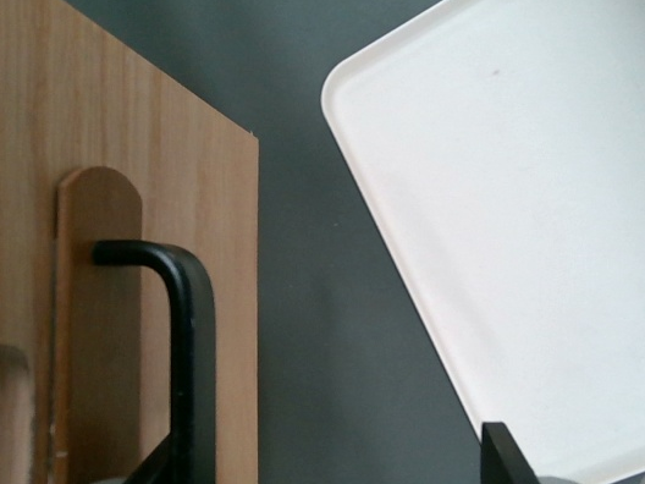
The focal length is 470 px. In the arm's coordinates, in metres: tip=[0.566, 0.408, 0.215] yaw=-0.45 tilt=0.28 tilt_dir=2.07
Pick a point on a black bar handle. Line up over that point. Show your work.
Black bar handle: at (188, 379)
Spot straight below the gripper: (424, 343)
Gap right in the picture ≈ -0.027 m
Gap up in the picture ≈ 0.024 m (measured in the arm's xy plane; from this camera angle, the point appears below the landing spot)
Picture right, in the arm's axes = (cos(yaw), sin(yaw)) = (cos(-0.45), sin(-0.45)) = (0.900, -0.435)
Picture up, in the arm's axes = (-sin(yaw), cos(yaw)) = (0.435, 0.900)
Move = gap right × picture right + gap up × picture up = -0.027 × (0.900, -0.435) + 0.024 × (0.435, 0.900) = (-0.014, 0.033) m
New position = tip + move = (0.566, 0.408) + (-0.014, 0.033) = (0.552, 0.441) m
Distance to move = √((-0.014)² + 0.033²) = 0.036 m
Lined up already (within 0.02 m)? 0.036 ≥ 0.02, so no
